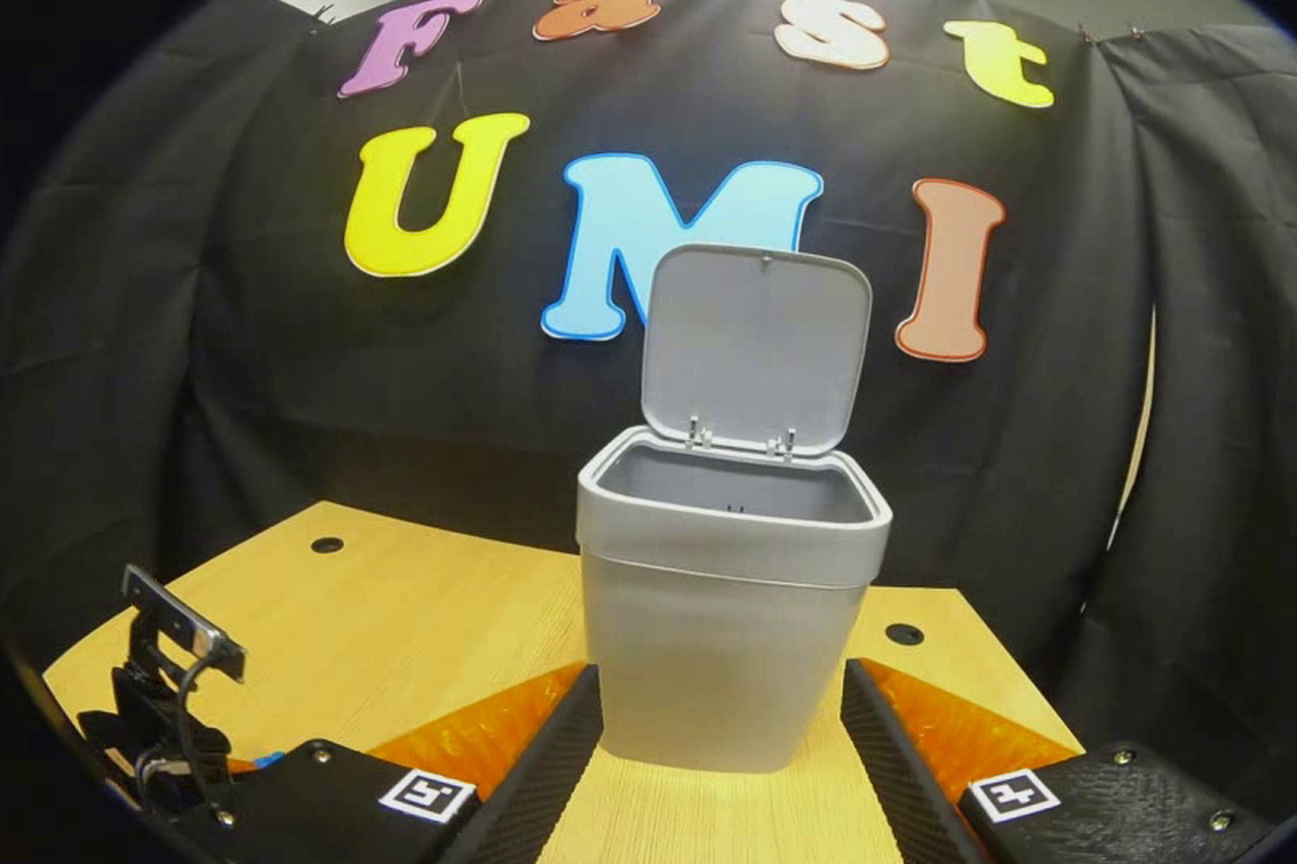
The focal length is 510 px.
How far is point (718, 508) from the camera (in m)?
0.468
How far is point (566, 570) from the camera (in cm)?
64.1
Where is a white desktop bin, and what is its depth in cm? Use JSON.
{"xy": [694, 640], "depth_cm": 29.9}
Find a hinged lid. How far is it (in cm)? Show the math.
Location: (758, 312)
Endpoints: (646, 333), (861, 364)
Apparent size = √((861 − 646)² + (364 − 333)²) = 217 px
Real size ≈ 18.4 cm
Depth = focal length × real size ÷ apparent size = 510 × 18.4 ÷ 217 = 43.2 cm
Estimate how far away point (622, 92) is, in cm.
51.1
